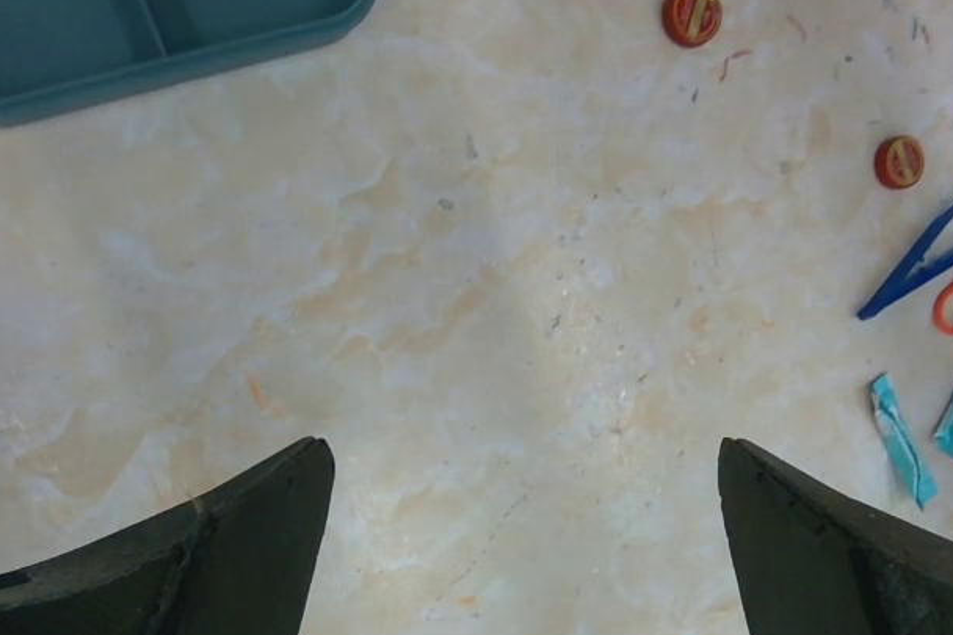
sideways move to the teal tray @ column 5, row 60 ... Left: 17 centimeters
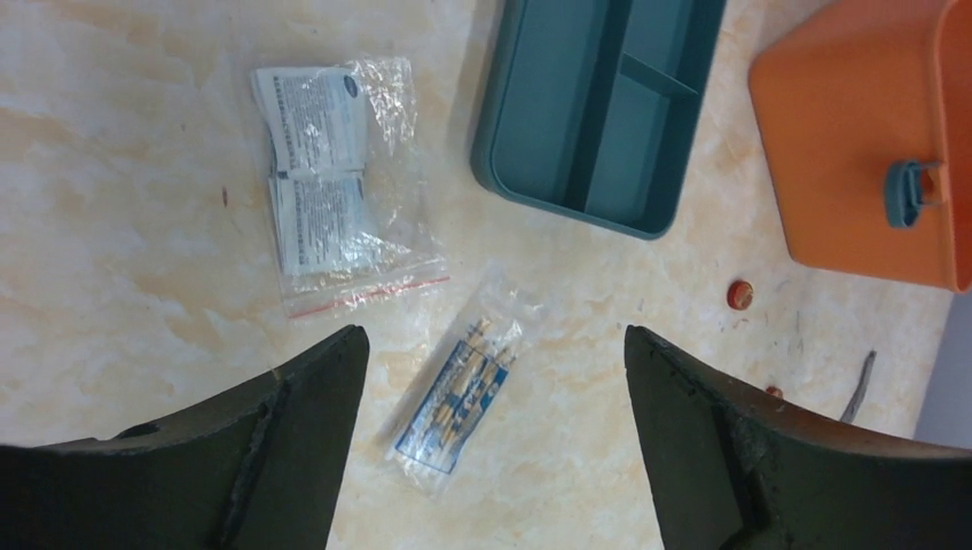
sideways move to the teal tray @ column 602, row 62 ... Right: 7 centimeters
